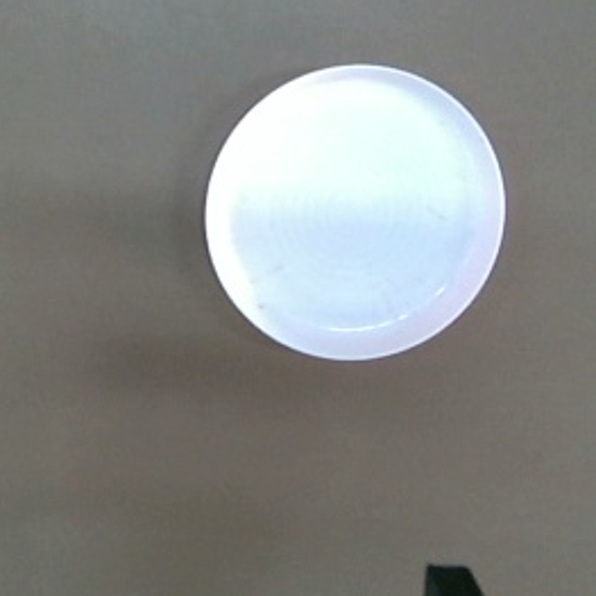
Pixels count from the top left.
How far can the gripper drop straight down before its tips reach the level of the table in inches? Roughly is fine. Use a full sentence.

The tool tip's height over the table is 16 inches.

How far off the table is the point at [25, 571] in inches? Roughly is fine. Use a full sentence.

Relative to the table, the height of the point at [25, 571] is 0 inches.

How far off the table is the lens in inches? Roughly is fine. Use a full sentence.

The camera is 22 inches above the table.

